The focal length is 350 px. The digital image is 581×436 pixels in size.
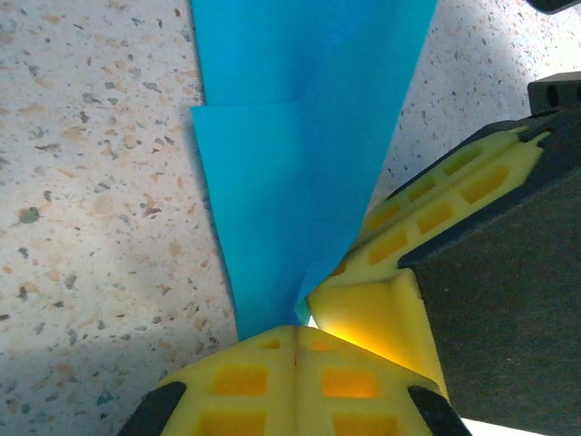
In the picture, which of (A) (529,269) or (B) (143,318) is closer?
(A) (529,269)

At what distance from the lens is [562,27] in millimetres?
228

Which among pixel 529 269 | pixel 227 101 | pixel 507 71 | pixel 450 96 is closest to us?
pixel 529 269

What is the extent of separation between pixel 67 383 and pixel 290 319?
0.052 metres

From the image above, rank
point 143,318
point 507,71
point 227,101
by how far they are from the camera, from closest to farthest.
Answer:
point 143,318
point 227,101
point 507,71

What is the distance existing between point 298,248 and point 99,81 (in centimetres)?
6.7

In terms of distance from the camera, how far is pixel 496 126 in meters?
0.094

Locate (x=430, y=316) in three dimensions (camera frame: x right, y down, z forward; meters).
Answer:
(0.026, 0.018, 0.065)

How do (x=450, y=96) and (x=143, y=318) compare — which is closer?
(x=143, y=318)

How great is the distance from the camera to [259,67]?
0.354 ft

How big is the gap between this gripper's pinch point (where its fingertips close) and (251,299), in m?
0.017

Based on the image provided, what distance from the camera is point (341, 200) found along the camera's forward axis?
9.9 cm

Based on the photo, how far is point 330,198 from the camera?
10.2 cm

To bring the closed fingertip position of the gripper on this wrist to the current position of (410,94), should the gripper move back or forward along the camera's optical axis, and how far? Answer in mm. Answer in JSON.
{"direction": "forward", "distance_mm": 49}

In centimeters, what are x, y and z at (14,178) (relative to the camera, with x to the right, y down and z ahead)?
(-5.8, -0.8, 7.4)

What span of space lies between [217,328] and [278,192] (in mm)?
41

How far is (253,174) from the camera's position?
100 mm

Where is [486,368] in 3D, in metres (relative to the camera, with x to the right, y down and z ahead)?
(0.037, 0.029, 0.066)

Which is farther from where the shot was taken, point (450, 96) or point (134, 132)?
point (450, 96)

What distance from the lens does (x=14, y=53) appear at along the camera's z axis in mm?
78

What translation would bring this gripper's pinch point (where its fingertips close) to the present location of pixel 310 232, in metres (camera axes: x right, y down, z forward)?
(0.004, -0.030, 0.011)

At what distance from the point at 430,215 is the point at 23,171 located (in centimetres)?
8.8

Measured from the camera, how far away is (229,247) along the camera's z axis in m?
0.093

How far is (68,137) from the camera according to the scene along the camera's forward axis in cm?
8.0

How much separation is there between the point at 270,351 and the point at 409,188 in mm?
58

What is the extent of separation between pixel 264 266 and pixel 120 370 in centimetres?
4.2

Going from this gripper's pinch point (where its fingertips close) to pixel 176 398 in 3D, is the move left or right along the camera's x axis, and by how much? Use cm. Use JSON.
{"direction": "left", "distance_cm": 2.1}
